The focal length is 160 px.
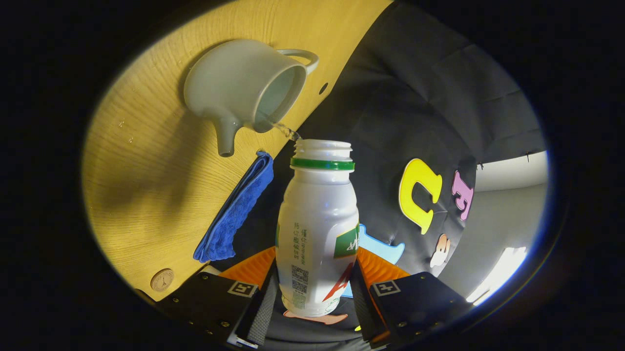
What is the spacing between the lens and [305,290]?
0.252ft

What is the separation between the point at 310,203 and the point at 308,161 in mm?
24

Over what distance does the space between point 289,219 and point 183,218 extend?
159mm

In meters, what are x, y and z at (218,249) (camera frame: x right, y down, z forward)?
(-0.183, 0.155, 0.232)

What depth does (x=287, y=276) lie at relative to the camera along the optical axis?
0.273 ft

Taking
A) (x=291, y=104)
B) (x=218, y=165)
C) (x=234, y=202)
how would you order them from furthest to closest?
1. (x=234, y=202)
2. (x=218, y=165)
3. (x=291, y=104)

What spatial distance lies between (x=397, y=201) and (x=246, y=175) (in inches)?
19.67

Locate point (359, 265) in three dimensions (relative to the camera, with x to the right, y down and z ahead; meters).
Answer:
(0.032, 0.067, 0.088)

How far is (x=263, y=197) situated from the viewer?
451 millimetres

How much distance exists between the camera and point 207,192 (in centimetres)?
17.0

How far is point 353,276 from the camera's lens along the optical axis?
85 millimetres

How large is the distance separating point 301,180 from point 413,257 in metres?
0.716

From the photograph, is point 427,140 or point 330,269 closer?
point 330,269

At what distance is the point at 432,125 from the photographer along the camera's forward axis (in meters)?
0.545

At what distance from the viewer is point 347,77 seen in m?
0.498

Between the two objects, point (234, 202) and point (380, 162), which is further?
point (380, 162)

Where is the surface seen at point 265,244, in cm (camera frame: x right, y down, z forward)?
(-14.4, 22.5, 41.8)

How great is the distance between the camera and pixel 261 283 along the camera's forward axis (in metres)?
0.067

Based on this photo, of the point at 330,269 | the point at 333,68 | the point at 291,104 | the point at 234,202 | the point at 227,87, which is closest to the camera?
the point at 227,87

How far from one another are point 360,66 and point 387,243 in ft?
2.659

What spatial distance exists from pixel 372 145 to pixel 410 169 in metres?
0.192

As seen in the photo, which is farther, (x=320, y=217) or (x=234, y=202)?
(x=234, y=202)

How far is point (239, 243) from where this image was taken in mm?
406
